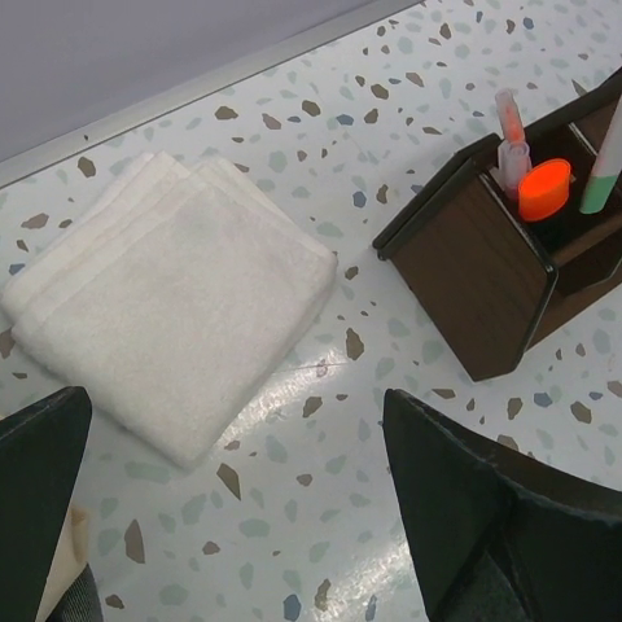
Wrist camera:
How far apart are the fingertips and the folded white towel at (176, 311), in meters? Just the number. 0.211
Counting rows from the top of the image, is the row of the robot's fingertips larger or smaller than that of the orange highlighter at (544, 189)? larger
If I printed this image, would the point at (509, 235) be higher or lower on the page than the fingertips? higher
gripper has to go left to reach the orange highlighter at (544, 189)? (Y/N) N
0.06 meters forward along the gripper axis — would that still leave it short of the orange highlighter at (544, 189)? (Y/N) Y
